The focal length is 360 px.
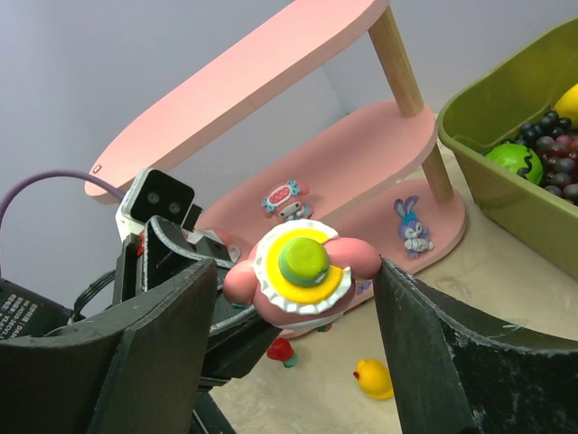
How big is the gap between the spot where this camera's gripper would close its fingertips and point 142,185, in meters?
0.17

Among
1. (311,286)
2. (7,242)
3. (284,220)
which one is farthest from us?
(7,242)

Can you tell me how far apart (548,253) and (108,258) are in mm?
723

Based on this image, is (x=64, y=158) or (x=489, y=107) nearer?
(x=489, y=107)

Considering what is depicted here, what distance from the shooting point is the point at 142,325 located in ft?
0.26

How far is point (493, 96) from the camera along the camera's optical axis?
488mm

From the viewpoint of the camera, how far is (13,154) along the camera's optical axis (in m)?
0.57

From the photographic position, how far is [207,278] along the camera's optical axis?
0.13 metres

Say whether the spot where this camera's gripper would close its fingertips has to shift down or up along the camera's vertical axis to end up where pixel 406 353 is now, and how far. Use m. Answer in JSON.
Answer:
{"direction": "down", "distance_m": 0.020}

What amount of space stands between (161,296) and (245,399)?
50.8 centimetres

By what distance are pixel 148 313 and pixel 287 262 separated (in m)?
0.05

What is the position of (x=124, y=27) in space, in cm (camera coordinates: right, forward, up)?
(-30.0, 61.3, 34.0)

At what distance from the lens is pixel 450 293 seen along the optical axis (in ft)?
1.58

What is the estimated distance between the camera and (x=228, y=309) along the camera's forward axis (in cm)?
16.9

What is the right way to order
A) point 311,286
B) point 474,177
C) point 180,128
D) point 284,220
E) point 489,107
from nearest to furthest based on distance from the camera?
point 311,286, point 180,128, point 284,220, point 474,177, point 489,107

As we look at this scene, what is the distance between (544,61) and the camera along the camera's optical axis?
47.9 cm

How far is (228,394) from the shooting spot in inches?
22.12

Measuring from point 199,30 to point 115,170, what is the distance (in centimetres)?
44.5

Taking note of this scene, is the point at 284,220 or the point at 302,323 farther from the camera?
the point at 284,220

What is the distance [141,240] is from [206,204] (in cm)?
56.5

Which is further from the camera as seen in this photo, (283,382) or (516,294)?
(283,382)

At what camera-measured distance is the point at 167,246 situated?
8.62 inches

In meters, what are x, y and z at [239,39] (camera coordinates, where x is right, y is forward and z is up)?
(-0.119, 0.741, 0.384)

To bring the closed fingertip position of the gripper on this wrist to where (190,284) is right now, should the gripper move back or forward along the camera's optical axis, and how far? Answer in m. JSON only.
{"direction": "back", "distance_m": 0.036}

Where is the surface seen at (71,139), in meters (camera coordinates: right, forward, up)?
(-0.389, 0.609, 0.143)

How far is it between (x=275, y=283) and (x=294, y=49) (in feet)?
0.89

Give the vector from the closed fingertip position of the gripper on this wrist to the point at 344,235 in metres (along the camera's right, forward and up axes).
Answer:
(0.085, 0.467, -0.005)
